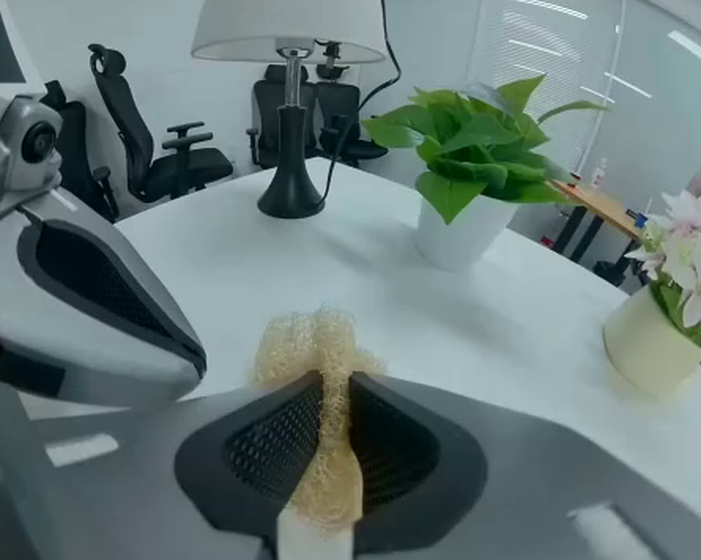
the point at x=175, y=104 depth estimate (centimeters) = 105.7
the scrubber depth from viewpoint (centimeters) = 12.3
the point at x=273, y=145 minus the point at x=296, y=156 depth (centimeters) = 136.3
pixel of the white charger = white charger not found
